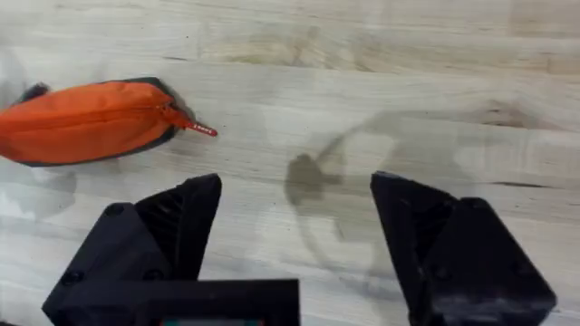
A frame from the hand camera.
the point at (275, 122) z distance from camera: 0.380 m.
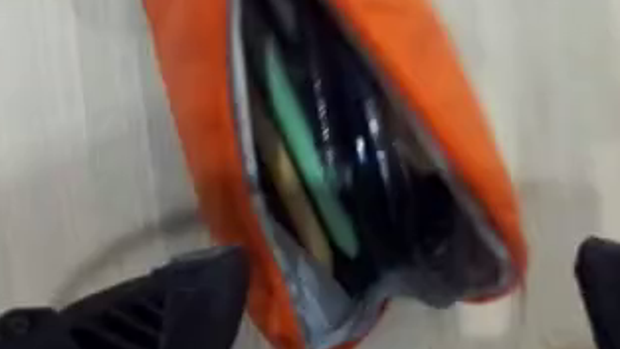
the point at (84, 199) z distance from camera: 0.319 m.
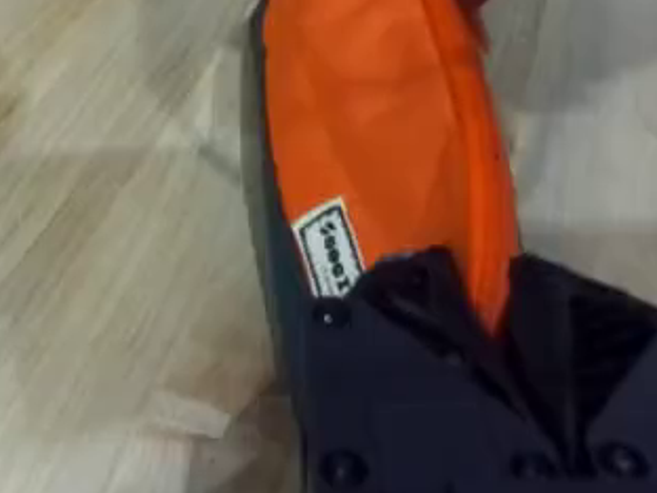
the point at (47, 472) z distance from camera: 0.214 m.
